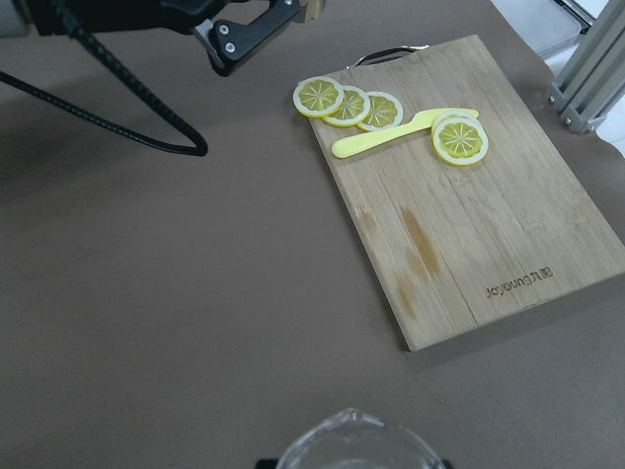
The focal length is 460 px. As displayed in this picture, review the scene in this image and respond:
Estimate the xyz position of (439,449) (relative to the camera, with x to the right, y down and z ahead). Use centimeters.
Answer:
(10.8, 18.2, 38.6)

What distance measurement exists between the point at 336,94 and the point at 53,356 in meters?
0.387

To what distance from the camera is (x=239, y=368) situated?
0.413m

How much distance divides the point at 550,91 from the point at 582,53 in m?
0.058

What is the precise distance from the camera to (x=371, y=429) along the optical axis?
0.156 m

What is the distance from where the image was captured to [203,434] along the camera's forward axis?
39.0cm

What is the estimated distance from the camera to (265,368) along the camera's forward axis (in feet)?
1.355

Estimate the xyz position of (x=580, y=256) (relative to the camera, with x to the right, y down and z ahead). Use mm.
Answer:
(260, 21, 442)

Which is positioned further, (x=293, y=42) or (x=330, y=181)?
(x=293, y=42)

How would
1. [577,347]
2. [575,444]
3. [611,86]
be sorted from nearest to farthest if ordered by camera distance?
[575,444] < [577,347] < [611,86]

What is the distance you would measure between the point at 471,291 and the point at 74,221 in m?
0.404

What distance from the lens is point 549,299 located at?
0.429 meters

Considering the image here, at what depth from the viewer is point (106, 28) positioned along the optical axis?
1.079 ft

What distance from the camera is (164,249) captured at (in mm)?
462

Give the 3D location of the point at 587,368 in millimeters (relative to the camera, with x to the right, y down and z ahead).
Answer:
(251, 122, 414)

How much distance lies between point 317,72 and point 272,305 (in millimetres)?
297

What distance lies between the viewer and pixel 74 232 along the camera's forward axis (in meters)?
0.469

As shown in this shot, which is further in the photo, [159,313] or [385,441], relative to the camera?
[159,313]

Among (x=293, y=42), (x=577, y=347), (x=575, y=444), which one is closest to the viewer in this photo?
(x=575, y=444)

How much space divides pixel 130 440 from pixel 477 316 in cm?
32.2

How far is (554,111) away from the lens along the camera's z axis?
52.7 cm

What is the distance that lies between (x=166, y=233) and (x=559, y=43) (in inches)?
24.75

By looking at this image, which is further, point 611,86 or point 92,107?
point 92,107
